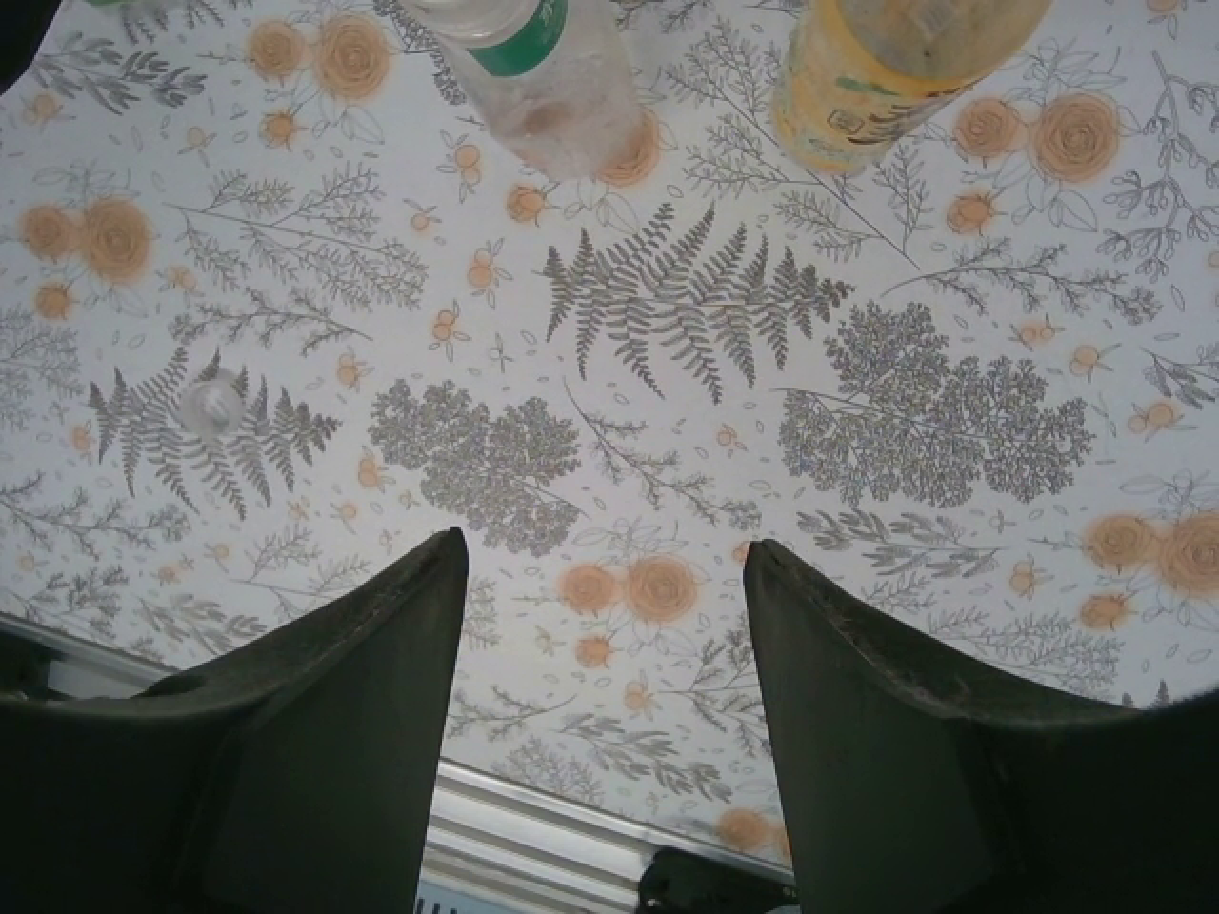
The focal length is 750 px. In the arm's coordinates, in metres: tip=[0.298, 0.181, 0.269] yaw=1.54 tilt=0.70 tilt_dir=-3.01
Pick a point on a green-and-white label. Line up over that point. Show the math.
Green-and-white label: pixel (530, 46)
Spot straight below the gripper: (677, 404)
Gap right in the picture: about -0.036 m
Gap up in the picture: about 0.126 m
Picture right, in the arm's axes = (cos(yaw), sin(yaw)) = (cos(1.54), sin(1.54)) = (0.031, 1.000)
Picture up, in the arm's axes = (-sin(yaw), cos(yaw)) = (-1.000, 0.031)
Move = gap right * picture right + gap up * picture up = -0.036 * (0.031, 1.000) + 0.126 * (-1.000, 0.031) = (-0.127, -0.032) m
New position = tip + move = (0.298, 0.181) + (-0.127, -0.032) = (0.171, 0.149) m
Distance to move = sqrt((-0.127)^2 + (-0.032)^2) = 0.131 m
Lined up before the move (within 0.02 m)? 0.131 >= 0.02, so no
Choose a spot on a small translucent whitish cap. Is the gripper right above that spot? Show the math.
Small translucent whitish cap: pixel (210, 410)
Spot straight below the gripper: (677, 404)
Gap right in the picture: about -0.271 m
Gap up in the picture: about -0.006 m
Picture right, in the arm's axes = (cos(yaw), sin(yaw)) = (cos(1.54), sin(1.54)) = (0.031, 1.000)
Picture up, in the arm's axes = (-sin(yaw), cos(yaw)) = (-1.000, 0.031)
Move = gap right * picture right + gap up * picture up = -0.271 * (0.031, 1.000) + (-0.006) * (-1.000, 0.031) = (-0.002, -0.271) m
New position = tip + move = (0.298, 0.181) + (-0.002, -0.271) = (0.296, -0.090) m
Distance to move = sqrt((-0.002)^2 + (-0.271)^2) = 0.271 m
Lined up (within 0.02 m)? 0.271 >= 0.02, so no
